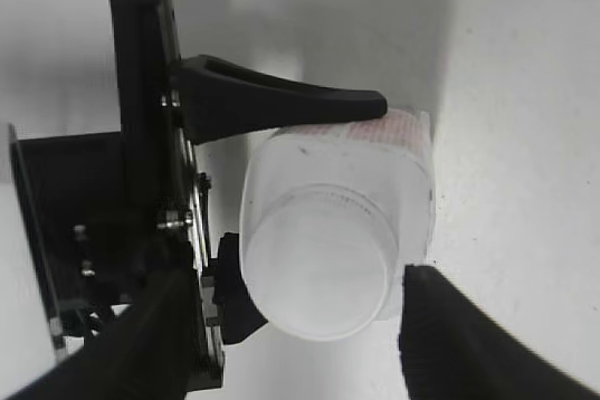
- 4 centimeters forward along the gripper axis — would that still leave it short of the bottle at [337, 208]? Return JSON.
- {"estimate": false}
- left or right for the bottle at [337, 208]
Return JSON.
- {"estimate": "right"}
